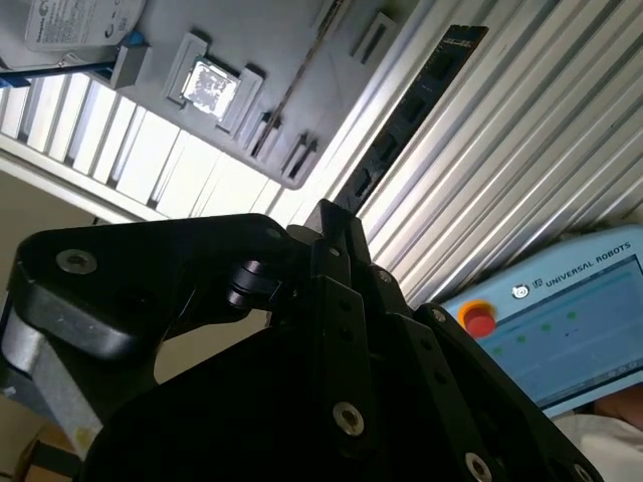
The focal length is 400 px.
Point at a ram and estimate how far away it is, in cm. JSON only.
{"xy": [404, 114], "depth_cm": 14.3}
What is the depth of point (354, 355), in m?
0.077
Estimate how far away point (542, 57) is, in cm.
31.6
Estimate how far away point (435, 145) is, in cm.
34.9
